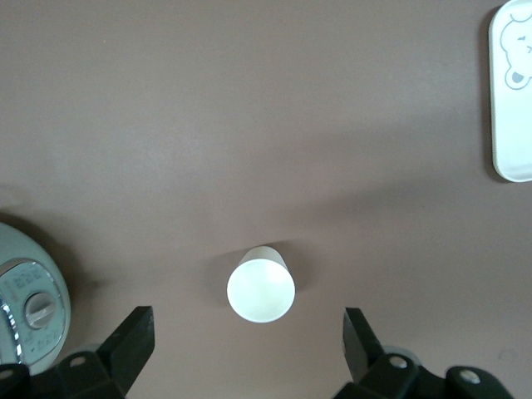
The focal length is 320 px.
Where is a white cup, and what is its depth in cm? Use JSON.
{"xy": [261, 288], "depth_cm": 36.6}
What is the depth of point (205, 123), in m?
0.414
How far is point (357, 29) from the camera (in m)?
0.394
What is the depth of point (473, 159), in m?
0.422
